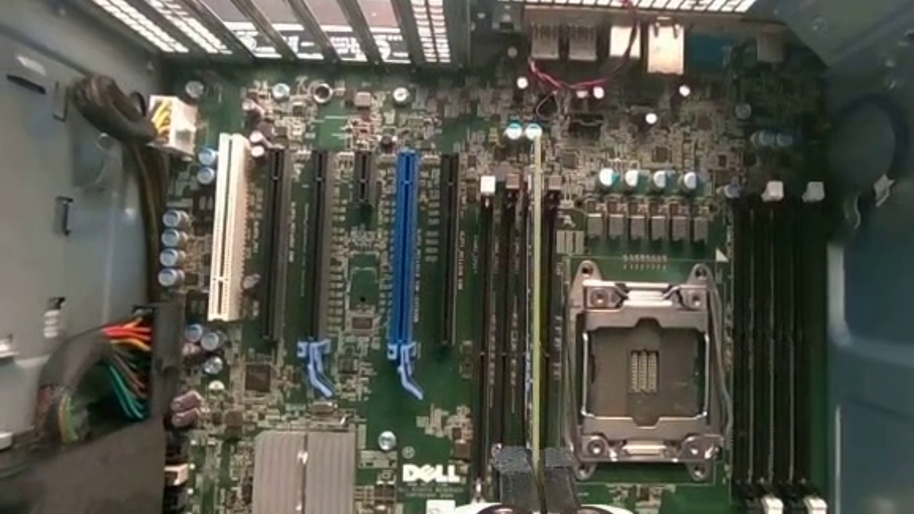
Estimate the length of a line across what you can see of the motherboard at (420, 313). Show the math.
Physical span ≈ 30.4 cm
Endpoints: (187, 322), (816, 300)
Apparent span = sqrt((816 - 187)^2 + (322 - 300)^2) = 629 px
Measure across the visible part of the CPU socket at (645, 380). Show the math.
Physical span ≈ 8.4 cm
Endpoints: (644, 461), (647, 283)
Apparent span = sqrt((647 - 644)^2 + (461 - 283)^2) = 178 px
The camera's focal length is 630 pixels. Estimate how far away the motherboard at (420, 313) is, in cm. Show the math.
Depth = focal length * physical span / apparent span = 630 * 30.4 / 629 = 30.4 cm
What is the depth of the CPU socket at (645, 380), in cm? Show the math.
Depth = focal length * physical span / apparent span = 630 * 8.4 / 178 = 29.7 cm
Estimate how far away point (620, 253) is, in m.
0.305
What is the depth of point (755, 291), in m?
0.305
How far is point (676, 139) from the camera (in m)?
0.311
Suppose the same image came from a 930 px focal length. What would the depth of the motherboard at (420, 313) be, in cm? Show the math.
Depth = focal length * physical span / apparent span = 930 * 30.4 / 629 = 44.9 cm
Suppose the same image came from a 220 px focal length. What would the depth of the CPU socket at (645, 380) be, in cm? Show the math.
Depth = focal length * physical span / apparent span = 220 * 8.4 / 178 = 10.4 cm
